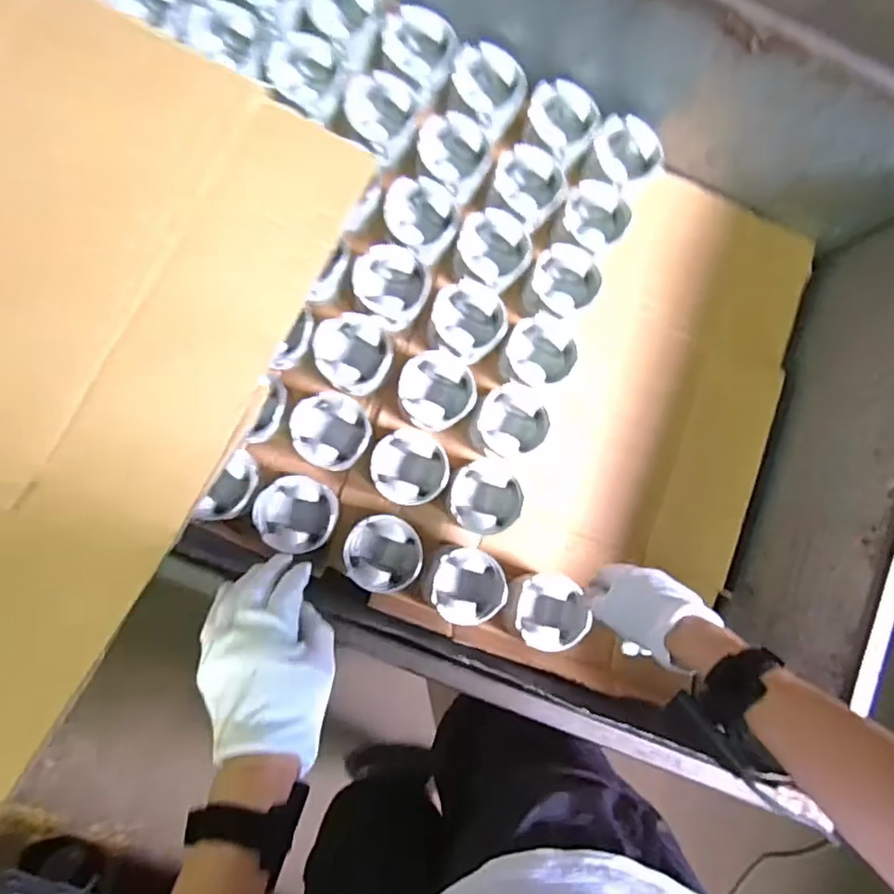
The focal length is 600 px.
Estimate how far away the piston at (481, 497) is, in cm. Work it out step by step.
Edges: (485, 458), (485, 536)
Physical size ~ 10.2 cm
Size in pixels = 536 - 458 = 78 px
Distance = focal length * physical size / size in pixels = 600 * 10.2 / 78 = 78.5 cm
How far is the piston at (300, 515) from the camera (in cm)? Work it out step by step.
Edges: (251, 515), (338, 515)
Physical size ~ 10.8 cm
Size in pixels = 338 - 251 = 87 px
Distance = focal length * physical size / size in pixels = 600 * 10.8 / 87 = 74.5 cm
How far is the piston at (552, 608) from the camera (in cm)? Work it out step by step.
Edges: (552, 573), (552, 653)
Physical size ~ 10.1 cm
Size in pixels = 653 - 573 = 80 px
Distance = focal length * physical size / size in pixels = 600 * 10.1 / 80 = 75.8 cm
